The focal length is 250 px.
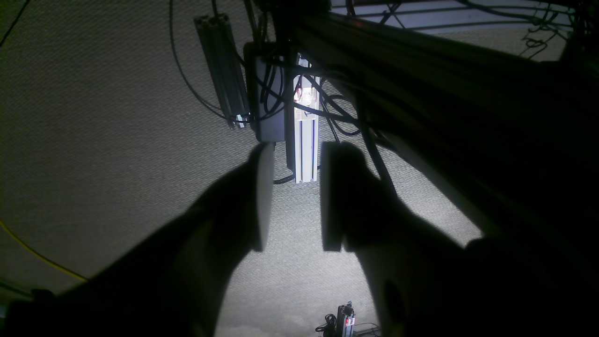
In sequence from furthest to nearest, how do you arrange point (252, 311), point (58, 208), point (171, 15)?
1. point (252, 311)
2. point (58, 208)
3. point (171, 15)

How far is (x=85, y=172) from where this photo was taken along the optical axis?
62.5cm

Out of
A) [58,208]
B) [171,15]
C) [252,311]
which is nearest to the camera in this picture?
[171,15]

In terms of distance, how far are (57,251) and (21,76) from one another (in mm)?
525

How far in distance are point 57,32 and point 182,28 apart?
22.5 centimetres

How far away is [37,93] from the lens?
1.685 ft

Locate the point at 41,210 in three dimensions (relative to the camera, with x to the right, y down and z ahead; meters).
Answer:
(-0.699, 0.105, 0.663)

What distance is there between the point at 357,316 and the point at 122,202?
1177 millimetres

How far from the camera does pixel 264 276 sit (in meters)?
0.980

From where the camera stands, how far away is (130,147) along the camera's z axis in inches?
23.93

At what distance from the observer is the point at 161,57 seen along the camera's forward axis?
1.694 feet

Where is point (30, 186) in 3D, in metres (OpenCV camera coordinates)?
(-0.681, 0.037, 0.619)

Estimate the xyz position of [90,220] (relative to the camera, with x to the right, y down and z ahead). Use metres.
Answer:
(-0.600, 0.139, 0.705)

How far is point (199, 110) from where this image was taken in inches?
23.16

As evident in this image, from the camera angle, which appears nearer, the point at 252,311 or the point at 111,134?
the point at 111,134

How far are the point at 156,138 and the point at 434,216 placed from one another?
37.91 inches

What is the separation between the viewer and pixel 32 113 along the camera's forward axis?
0.532 m

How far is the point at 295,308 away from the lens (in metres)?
1.153

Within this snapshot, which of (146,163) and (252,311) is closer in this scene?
(146,163)

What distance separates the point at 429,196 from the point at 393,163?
0.754ft

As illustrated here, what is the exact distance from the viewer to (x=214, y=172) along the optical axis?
688mm

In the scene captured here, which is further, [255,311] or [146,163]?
[255,311]

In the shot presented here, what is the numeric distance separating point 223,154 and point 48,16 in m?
0.409
